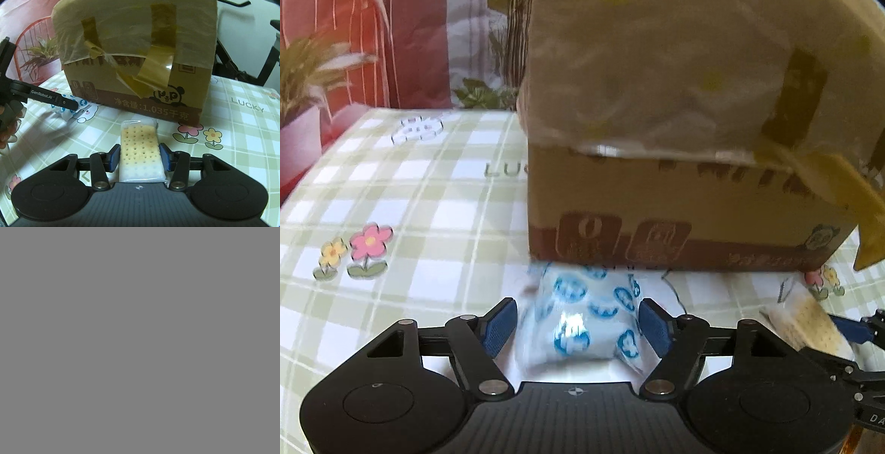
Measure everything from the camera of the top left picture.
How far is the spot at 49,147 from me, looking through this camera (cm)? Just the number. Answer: 18.4
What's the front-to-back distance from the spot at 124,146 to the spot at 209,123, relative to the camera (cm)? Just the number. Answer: 6.2
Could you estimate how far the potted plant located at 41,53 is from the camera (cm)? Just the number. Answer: 47.0
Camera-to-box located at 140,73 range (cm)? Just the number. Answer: 11.7
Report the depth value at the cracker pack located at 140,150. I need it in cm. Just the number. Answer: 12.4
